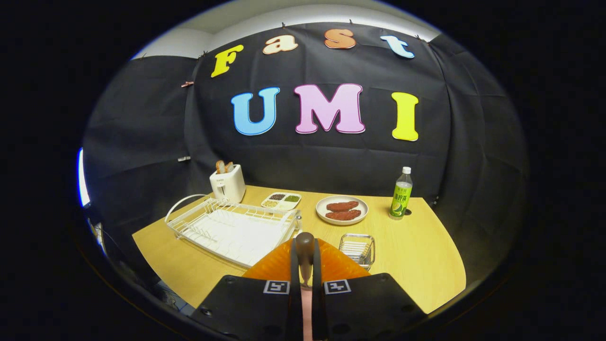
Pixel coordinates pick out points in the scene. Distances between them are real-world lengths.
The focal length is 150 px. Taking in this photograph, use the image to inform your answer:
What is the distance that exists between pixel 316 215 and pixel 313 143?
1.292 feet

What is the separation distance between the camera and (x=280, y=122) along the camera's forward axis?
2.388ft

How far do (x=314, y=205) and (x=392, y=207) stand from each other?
30.1 cm

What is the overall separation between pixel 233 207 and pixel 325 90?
0.740m

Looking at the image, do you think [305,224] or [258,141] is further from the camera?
[258,141]

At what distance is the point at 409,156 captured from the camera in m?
0.667

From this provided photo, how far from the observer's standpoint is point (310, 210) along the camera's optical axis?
0.587 meters

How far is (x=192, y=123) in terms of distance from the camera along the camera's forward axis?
834mm

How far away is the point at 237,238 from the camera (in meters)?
0.408

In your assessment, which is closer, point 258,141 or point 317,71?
point 317,71

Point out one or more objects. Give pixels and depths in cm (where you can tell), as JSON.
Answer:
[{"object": "white toaster", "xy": [227, 183], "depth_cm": 58.5}, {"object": "wooden table", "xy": [416, 255], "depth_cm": 28.8}, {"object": "white dish rack", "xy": [232, 228], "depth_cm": 45.3}, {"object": "orange ribbed plate", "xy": [338, 265]}, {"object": "small wire basket", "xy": [358, 248]}, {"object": "spoon", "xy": [304, 244]}]

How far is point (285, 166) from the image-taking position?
802 millimetres

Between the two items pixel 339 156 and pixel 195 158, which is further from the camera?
pixel 195 158

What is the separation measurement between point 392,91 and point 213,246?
3.385 feet

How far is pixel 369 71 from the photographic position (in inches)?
21.81

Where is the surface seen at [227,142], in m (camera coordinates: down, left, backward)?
(-0.240, 0.479, -0.832)

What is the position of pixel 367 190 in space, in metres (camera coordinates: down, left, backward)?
(0.082, -0.313, -0.759)

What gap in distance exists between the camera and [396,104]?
0.592m
